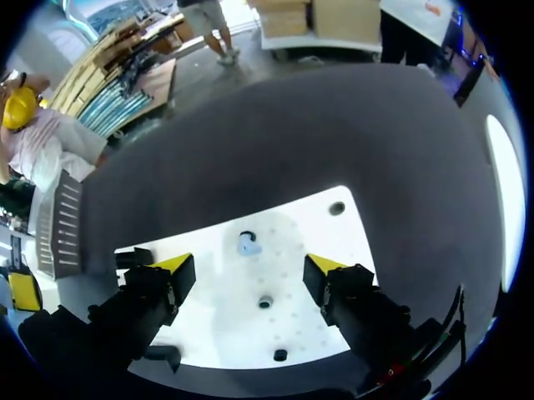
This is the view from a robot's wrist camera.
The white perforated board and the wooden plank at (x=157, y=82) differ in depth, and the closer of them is the white perforated board.
